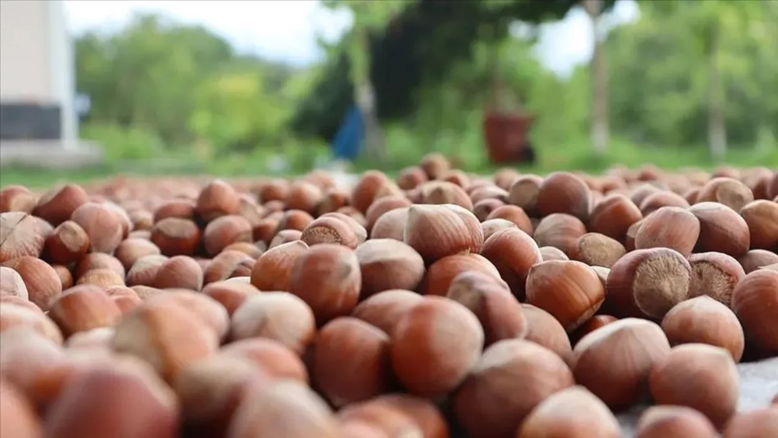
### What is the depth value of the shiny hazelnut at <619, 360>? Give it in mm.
238

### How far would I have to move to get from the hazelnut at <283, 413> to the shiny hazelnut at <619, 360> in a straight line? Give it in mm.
66

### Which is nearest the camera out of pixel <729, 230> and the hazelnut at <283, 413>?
hazelnut at <283, 413>

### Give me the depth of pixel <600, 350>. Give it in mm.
239

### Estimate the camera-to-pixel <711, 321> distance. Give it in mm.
246

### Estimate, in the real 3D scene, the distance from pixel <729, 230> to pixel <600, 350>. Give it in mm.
52

